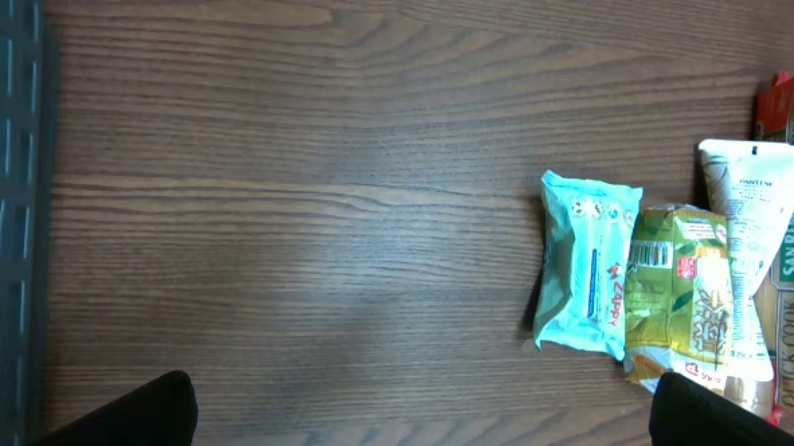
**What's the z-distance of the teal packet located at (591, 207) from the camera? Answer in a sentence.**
From the look of it, the teal packet located at (591, 207) is 30 cm from the camera.

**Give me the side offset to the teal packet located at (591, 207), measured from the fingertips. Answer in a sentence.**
The left/right gap between the gripper fingers and the teal packet located at (591, 207) measures 12 cm to the right.

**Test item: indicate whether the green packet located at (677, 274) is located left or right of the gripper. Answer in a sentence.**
The side of the gripper that the green packet located at (677, 274) is on is the right.

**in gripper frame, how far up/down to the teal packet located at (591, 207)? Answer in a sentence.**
The up/down offset of the teal packet located at (591, 207) from the tool axis, in the gripper's own frame, is 4 cm down.

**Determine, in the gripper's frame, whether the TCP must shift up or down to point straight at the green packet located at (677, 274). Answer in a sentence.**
To aim directly at the green packet located at (677, 274), the end effector must shift, in its own frame, down.

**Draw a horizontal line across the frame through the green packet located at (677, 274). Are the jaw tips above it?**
No.

